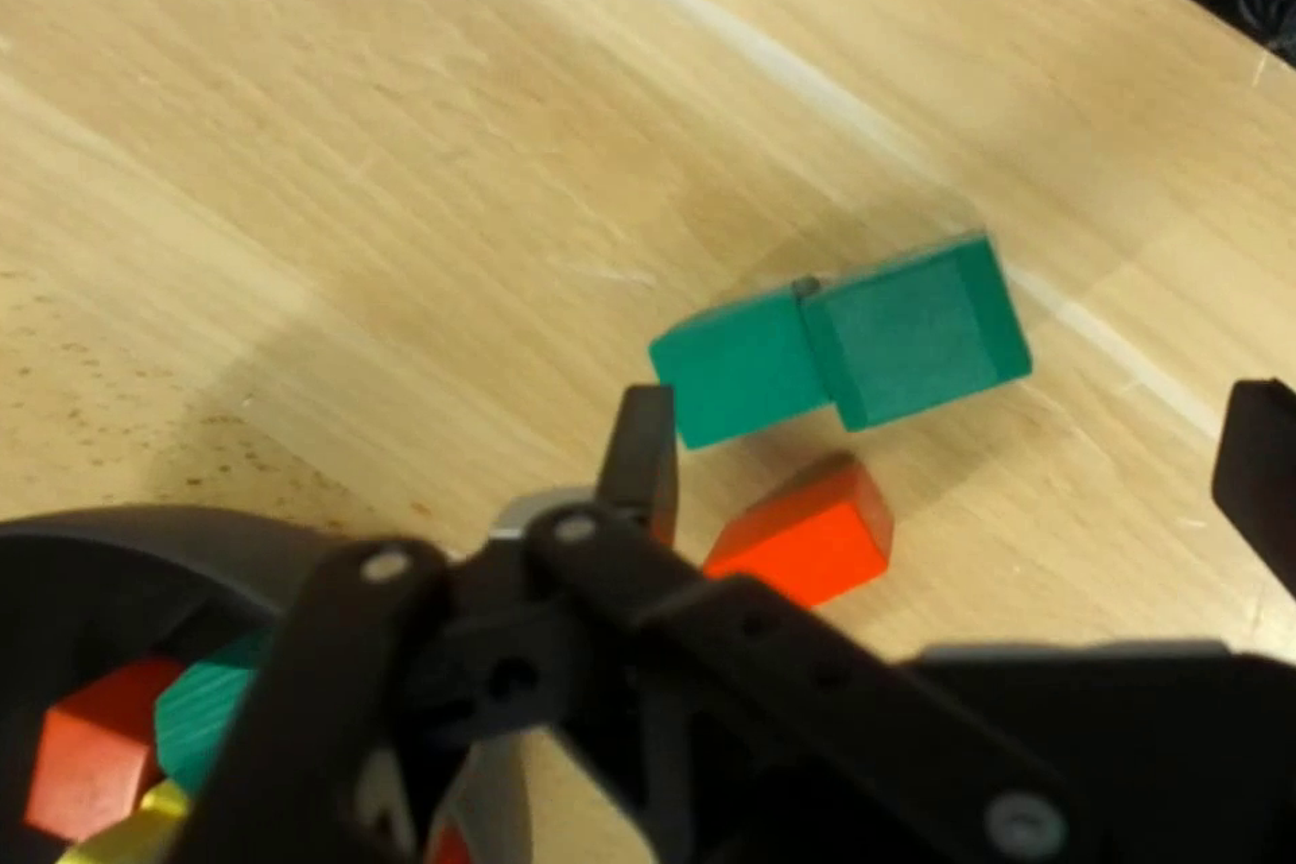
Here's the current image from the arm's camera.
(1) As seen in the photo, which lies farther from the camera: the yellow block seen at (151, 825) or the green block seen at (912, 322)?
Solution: yellow block
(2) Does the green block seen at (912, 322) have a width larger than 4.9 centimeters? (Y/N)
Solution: N
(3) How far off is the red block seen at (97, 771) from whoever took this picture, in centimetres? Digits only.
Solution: 23.4
